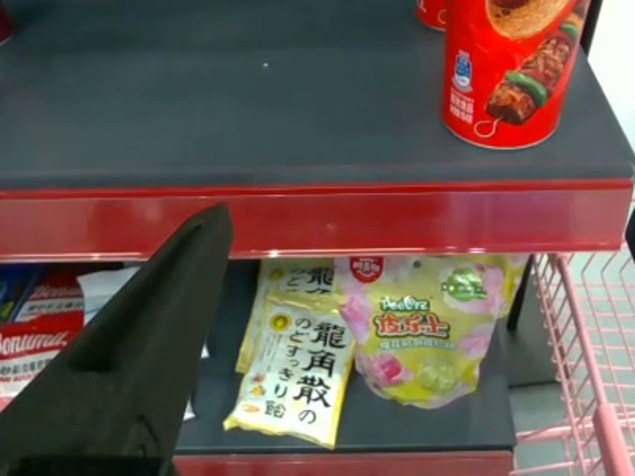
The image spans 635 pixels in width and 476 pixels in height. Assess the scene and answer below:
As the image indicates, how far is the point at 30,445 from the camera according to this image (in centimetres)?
7.1

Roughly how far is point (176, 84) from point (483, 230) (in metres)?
0.220

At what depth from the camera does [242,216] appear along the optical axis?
28.4 centimetres

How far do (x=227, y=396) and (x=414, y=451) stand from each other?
23.3 centimetres

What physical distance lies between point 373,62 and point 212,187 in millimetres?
144

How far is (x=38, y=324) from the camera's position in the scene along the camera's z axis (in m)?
0.717

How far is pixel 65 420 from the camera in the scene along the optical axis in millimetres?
74

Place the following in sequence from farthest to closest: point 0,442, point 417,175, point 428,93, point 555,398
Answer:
point 555,398 → point 428,93 → point 417,175 → point 0,442

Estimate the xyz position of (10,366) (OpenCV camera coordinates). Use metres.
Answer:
(-0.373, 0.159, 0.682)

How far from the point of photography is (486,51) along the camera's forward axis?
0.771 feet

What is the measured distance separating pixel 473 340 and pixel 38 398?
50.0 cm

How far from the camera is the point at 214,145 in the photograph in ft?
0.978

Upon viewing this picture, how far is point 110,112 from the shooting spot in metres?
0.333

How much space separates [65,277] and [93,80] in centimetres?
48.4

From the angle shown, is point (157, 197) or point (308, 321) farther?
point (308, 321)

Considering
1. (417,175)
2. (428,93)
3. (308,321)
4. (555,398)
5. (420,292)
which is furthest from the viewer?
(555,398)

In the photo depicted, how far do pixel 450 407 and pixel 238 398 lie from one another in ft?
0.825

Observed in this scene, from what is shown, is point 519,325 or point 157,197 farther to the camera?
point 519,325

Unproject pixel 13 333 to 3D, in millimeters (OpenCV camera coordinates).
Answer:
(-384, 123, 709)

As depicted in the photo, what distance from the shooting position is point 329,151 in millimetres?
283

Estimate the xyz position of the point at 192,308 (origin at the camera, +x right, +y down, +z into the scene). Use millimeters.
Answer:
(-24, 14, 105)

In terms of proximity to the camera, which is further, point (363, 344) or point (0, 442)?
point (363, 344)

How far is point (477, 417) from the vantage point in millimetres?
580
